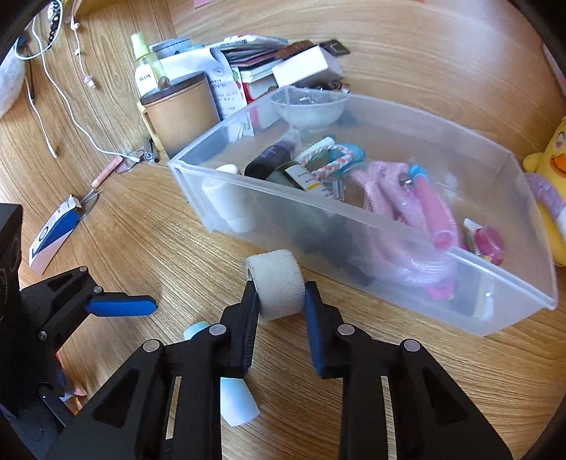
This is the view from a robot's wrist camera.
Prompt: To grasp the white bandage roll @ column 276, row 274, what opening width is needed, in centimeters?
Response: Best guess: 2.6cm.

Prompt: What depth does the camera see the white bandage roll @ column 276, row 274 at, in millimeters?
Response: Roughly 115mm.

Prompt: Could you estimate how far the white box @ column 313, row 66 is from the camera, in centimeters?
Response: Roughly 19.9cm from the viewpoint.

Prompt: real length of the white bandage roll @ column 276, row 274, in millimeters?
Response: 37mm, roughly.

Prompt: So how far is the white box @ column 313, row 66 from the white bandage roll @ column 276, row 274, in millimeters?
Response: Around 238mm.

